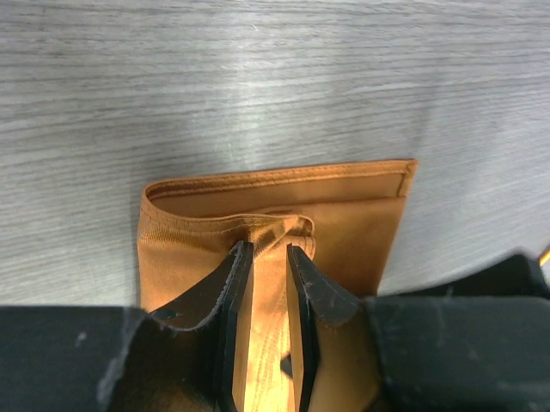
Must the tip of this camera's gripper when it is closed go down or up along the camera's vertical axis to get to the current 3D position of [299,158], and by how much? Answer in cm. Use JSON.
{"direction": "up", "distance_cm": 4.2}

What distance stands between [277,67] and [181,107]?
0.04m

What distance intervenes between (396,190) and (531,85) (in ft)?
0.37

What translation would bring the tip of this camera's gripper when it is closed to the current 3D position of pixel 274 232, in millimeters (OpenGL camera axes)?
(3, 6, -20)

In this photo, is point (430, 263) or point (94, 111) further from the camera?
point (430, 263)

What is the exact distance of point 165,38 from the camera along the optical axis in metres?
0.11

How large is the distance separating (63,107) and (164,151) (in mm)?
35

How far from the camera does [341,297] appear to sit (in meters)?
0.08

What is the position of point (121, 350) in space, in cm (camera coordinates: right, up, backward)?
(-1.4, -1.3, -3.1)

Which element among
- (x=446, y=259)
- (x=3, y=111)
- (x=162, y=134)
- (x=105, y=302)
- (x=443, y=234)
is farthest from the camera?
(x=446, y=259)

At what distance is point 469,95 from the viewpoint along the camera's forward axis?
0.624 ft

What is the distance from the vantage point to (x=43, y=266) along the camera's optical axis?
130 millimetres

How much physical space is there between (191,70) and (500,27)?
0.16 m

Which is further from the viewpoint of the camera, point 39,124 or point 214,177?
point 214,177

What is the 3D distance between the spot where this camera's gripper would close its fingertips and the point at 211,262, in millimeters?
30

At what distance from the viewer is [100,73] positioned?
10.6cm

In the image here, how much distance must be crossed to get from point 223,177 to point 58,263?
0.07 m

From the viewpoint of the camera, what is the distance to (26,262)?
126 mm

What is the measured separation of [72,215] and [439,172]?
20.4 cm

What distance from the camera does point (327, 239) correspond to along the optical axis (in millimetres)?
196

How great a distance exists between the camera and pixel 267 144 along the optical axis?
0.15 meters

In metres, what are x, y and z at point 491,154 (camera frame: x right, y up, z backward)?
(0.150, 0.037, -0.233)

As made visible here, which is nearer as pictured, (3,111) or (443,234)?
(3,111)

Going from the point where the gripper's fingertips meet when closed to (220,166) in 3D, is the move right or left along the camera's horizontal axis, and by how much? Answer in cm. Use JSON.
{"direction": "left", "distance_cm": 2.0}

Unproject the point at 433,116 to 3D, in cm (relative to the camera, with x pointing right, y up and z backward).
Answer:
(8.7, 5.1, -18.6)

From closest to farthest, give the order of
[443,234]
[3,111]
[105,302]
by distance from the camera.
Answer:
1. [3,111]
2. [105,302]
3. [443,234]

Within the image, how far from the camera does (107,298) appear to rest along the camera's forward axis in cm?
15.1
